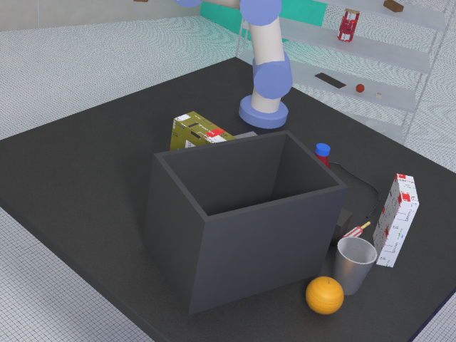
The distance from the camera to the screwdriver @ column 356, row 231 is 4.6 feet.
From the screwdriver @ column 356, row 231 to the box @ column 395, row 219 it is 0.4 feet.
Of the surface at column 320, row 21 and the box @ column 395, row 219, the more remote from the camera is the surface at column 320, row 21.
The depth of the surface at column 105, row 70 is 10.6 feet.
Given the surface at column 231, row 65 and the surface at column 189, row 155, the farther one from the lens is the surface at column 231, row 65.
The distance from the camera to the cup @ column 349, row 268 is 4.0 feet.
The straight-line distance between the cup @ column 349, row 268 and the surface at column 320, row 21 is 10.1 feet.
